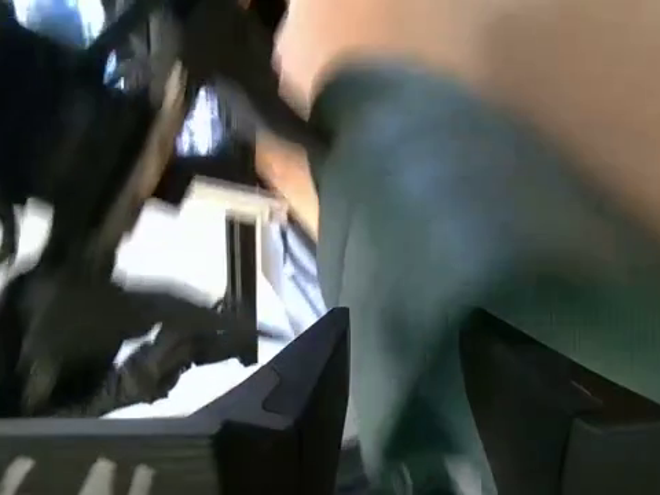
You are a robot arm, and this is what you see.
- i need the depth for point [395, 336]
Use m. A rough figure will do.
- Approx. 0.13 m
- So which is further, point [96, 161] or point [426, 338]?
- Point [96, 161]
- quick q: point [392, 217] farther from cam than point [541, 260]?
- Yes
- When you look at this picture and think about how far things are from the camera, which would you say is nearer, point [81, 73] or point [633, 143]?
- Point [633, 143]
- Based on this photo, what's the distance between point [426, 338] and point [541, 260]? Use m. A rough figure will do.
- Approx. 0.04 m
